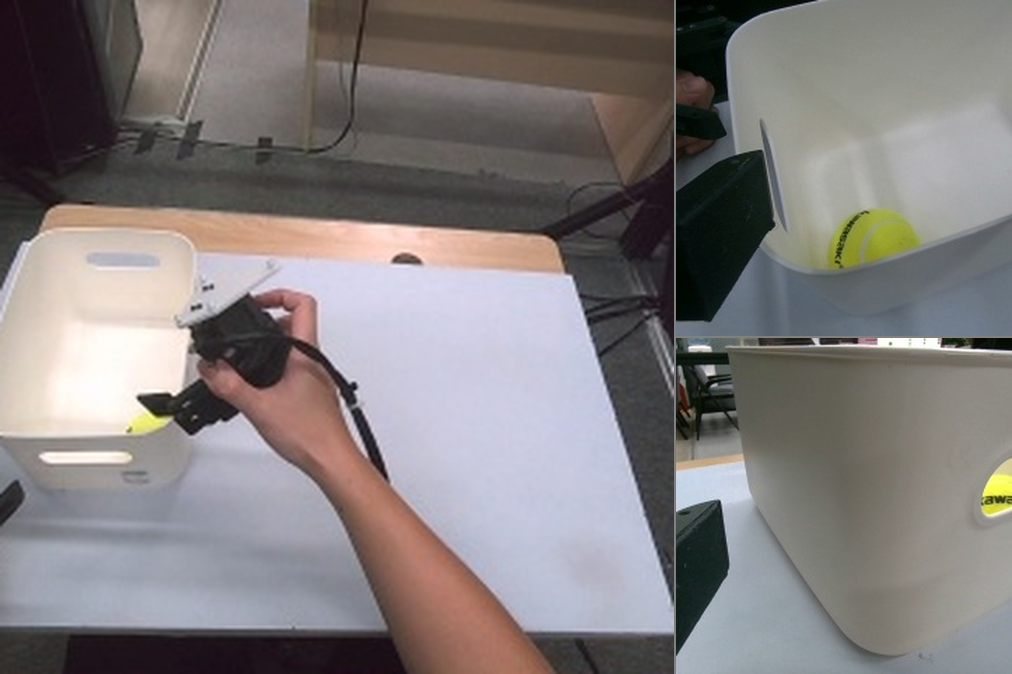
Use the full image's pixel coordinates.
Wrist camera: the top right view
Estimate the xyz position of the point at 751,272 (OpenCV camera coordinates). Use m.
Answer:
(-0.076, 0.088, 0.270)

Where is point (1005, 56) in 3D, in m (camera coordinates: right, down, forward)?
(0.157, -0.109, 0.275)

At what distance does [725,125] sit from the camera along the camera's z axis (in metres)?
0.370

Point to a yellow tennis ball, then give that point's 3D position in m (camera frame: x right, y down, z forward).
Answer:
[872, 236], at (0.019, 0.044, 0.198)

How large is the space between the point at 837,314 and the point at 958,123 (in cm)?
22.1

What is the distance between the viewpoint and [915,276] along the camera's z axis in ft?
0.484

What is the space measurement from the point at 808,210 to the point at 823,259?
0.153 ft

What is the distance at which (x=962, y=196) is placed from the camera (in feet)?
0.887

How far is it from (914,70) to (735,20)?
184 millimetres

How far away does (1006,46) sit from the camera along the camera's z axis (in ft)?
0.879

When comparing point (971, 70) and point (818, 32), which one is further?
point (971, 70)

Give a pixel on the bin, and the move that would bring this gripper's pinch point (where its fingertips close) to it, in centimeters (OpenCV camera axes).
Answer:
(805, 84), offset (-5.7, -7.5, 14.7)

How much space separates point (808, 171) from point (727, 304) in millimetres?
128

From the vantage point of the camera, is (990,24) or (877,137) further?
(877,137)

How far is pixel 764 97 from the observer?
0.232 m

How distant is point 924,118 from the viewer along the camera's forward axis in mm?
316

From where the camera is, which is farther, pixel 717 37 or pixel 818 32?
pixel 717 37

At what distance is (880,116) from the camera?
0.304m

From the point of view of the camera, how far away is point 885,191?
0.939 feet
